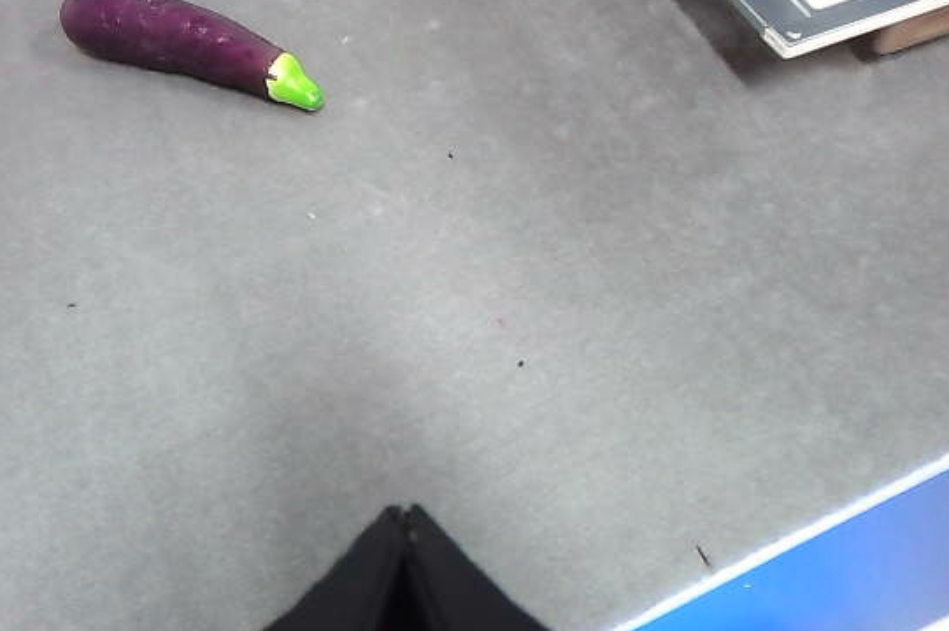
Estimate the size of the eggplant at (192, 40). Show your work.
Physical size ≈ 15.3 cm
Endpoints: (60, 7), (303, 69)
Apparent size = √((303 - 60)² + (69 - 7)²) = 251 px
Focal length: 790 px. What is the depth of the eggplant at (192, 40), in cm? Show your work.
Depth = focal length × physical size / apparent size = 790 × 15.3 / 251 = 48.2 cm
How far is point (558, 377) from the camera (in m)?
0.37
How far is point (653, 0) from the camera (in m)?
0.48
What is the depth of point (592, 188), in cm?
41.9
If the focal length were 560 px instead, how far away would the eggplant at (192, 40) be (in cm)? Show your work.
Depth = focal length × physical size / apparent size = 560 × 15.3 / 251 = 34.1 cm
